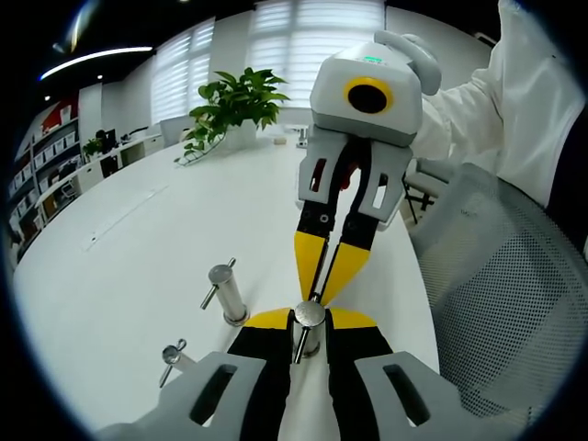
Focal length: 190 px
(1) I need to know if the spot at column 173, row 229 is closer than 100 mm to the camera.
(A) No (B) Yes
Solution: A
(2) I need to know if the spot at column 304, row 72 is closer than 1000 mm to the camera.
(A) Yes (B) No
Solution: B
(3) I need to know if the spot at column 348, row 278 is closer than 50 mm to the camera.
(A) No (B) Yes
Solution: A
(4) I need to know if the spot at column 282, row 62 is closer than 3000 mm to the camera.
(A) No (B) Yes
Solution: B
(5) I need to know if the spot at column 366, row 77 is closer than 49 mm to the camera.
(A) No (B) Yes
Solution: A
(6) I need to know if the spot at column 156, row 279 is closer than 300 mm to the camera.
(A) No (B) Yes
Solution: B
